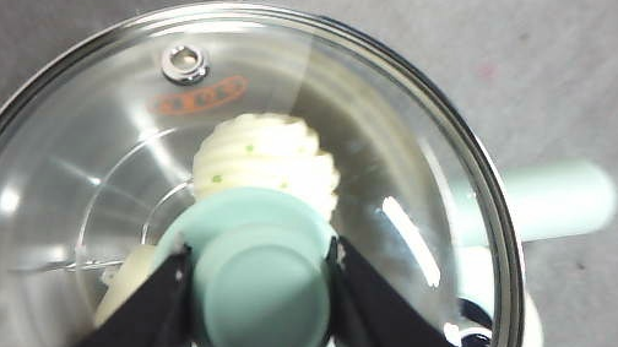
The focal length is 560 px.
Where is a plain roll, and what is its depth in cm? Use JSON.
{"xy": [126, 278], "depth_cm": 19.6}
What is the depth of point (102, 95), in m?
0.180
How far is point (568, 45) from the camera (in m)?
0.367
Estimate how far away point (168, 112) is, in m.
0.194
